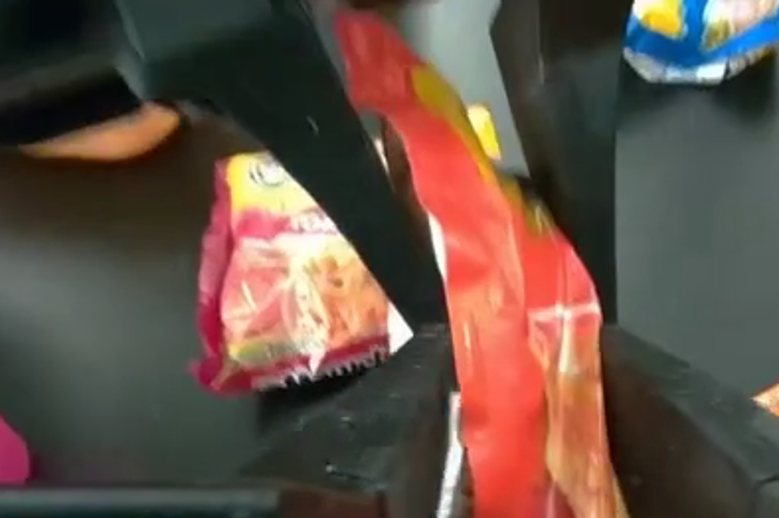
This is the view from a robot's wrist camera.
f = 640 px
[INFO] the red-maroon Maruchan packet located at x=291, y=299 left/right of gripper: Left
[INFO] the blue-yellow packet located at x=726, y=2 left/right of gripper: Right
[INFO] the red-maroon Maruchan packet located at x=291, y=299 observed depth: 0.236 m
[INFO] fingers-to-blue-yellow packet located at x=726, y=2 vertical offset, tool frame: 0.058 m up
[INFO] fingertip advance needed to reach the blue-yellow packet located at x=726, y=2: 0.250 m
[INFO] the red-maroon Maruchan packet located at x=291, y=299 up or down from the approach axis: Down
